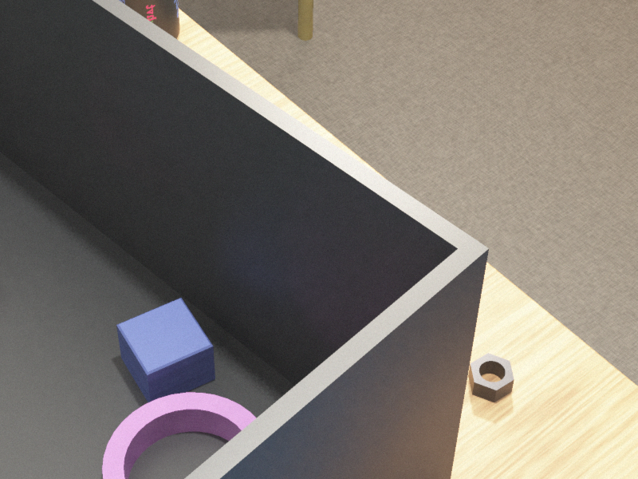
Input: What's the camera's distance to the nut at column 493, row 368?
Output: approximately 876 mm
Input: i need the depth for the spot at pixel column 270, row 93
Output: approximately 1056 mm
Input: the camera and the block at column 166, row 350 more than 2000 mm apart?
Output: no
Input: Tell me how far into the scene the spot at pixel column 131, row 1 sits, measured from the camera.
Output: approximately 1030 mm
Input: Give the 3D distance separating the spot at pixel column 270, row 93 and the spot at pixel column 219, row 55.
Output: approximately 60 mm
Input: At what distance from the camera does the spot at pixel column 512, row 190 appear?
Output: approximately 2313 mm
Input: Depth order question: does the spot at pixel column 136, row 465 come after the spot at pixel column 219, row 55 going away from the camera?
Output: no
